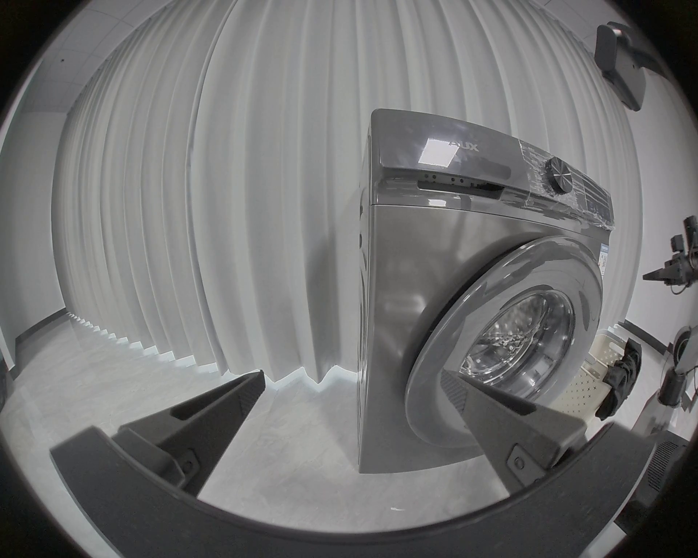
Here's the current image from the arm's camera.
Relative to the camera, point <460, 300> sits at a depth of 8.3 in.
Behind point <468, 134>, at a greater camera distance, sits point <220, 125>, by 13.2 in.
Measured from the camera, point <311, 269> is 25.3 in away.
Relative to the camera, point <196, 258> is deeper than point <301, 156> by 4.0 in.
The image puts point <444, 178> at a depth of 7.4 in.
